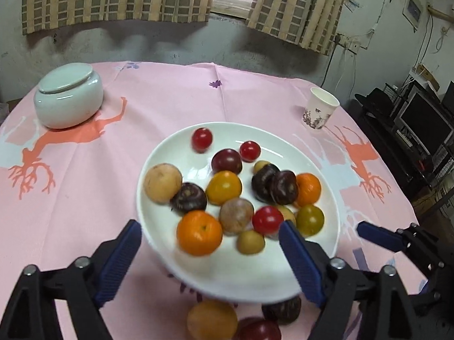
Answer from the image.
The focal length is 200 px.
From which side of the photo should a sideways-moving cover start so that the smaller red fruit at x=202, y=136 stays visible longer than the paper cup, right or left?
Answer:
right
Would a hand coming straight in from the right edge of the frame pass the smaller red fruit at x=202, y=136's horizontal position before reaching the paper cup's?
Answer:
no
